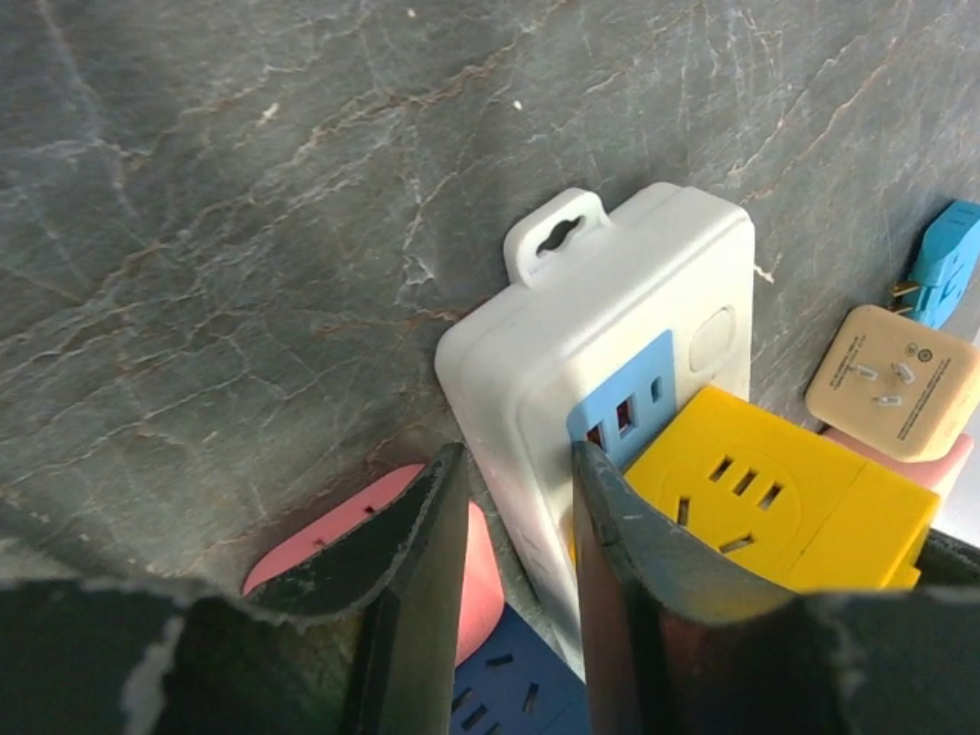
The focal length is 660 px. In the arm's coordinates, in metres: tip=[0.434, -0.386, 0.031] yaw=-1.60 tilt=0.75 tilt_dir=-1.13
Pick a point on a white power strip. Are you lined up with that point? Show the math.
White power strip: at (574, 360)
Spot straight below the gripper: (516, 452)
Gap right in the picture ~ 0.007 m
Gap up in the picture ~ 0.025 m
Picture right, in the arm's axes = (cos(yaw), sin(yaw)) = (cos(-1.60), sin(-1.60)) = (-0.029, -1.000)
Picture up, in the arm's axes = (-sin(yaw), cos(yaw)) = (1.000, -0.029)
Move = gap right * picture right + gap up * picture up = 0.007 * (-0.029, -1.000) + 0.025 * (1.000, -0.029) = (0.025, -0.008) m
Goal = tip + move = (0.434, -0.386) + (0.025, -0.008) = (0.459, -0.394) m
Length of the move = sqrt(0.025**2 + (-0.008)**2) = 0.026 m
Lined up (within 0.02 m)? 0.026 >= 0.02, so no
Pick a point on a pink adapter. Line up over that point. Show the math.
Pink adapter: at (480, 588)
Spot straight below the gripper: (516, 452)
Gap right in the picture ~ -0.009 m
Gap up in the picture ~ -0.044 m
Picture right, in the arm's axes = (cos(yaw), sin(yaw)) = (cos(-1.60), sin(-1.60)) = (-0.029, -1.000)
Picture up, in the arm's axes = (-sin(yaw), cos(yaw)) = (1.000, -0.029)
Move = gap right * picture right + gap up * picture up = -0.009 * (-0.029, -1.000) + (-0.044) * (1.000, -0.029) = (-0.044, 0.010) m
Goal = tip + move = (0.434, -0.386) + (-0.044, 0.010) = (0.390, -0.376) m
Length of the move = sqrt((-0.044)**2 + 0.010**2) = 0.045 m
Lined up to begin with (within 0.02 m)? 0.045 >= 0.02, so no
